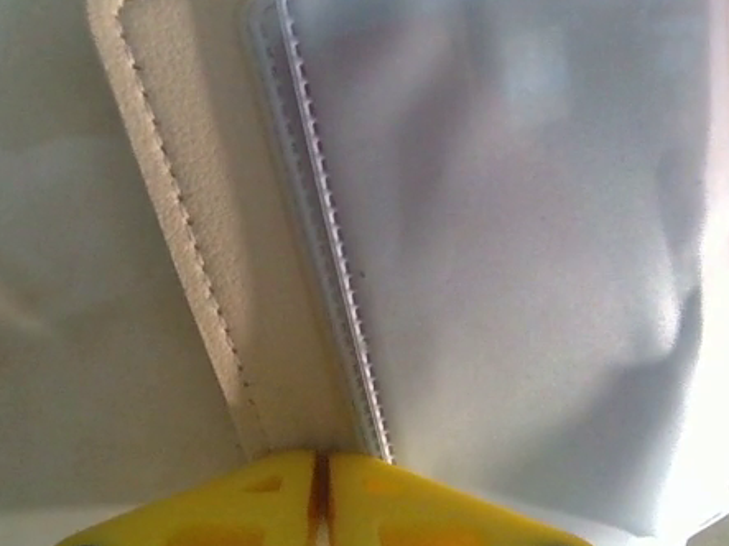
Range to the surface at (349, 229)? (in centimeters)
8.0
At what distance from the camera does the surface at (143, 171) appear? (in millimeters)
74
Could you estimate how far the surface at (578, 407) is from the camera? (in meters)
0.098
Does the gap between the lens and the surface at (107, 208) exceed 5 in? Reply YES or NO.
NO
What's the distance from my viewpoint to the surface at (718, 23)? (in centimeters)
8.6
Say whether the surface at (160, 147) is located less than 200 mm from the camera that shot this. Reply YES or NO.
YES
